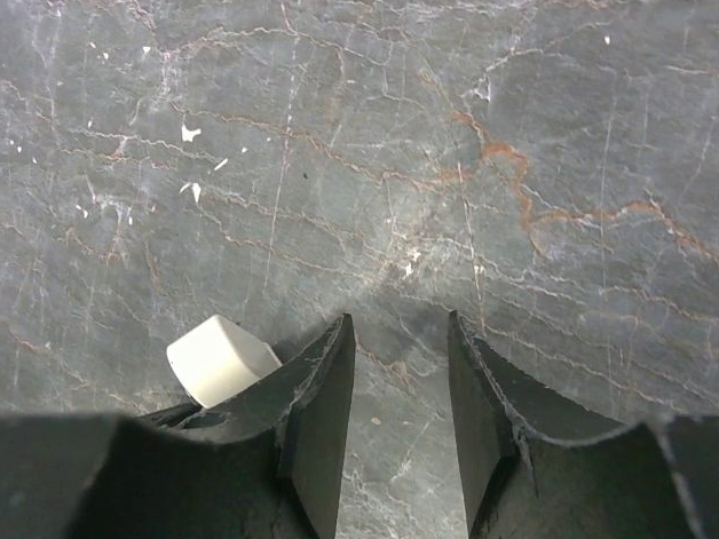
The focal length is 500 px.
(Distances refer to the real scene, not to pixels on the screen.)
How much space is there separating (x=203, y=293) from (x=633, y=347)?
6.63 inches

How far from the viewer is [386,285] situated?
0.585ft

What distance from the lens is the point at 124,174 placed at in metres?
0.238

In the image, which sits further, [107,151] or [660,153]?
[107,151]

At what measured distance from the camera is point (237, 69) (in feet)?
0.673

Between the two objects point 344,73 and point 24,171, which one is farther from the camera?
point 24,171

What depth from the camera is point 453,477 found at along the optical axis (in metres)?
0.170

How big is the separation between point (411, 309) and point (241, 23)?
0.134 metres

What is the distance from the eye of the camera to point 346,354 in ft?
0.415

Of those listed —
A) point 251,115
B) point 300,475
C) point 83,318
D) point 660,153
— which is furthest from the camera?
point 83,318

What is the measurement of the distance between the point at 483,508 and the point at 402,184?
11.7 cm

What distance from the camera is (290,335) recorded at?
19.9 cm

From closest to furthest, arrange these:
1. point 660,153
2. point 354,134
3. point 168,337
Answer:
1. point 660,153
2. point 354,134
3. point 168,337

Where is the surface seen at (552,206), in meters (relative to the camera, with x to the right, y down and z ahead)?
(0.061, -0.020, 0.150)

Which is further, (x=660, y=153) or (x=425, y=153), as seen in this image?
(x=425, y=153)

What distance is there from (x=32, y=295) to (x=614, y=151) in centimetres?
28.5

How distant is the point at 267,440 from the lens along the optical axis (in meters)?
0.062

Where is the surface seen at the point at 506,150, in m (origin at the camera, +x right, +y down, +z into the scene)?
(0.048, -0.038, 0.156)

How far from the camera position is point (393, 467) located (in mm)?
180

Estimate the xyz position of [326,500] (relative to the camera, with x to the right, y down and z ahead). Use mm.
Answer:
(-6, 46, 99)

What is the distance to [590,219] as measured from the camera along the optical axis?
0.145 meters

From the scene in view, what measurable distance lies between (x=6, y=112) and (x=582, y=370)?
12.10 inches
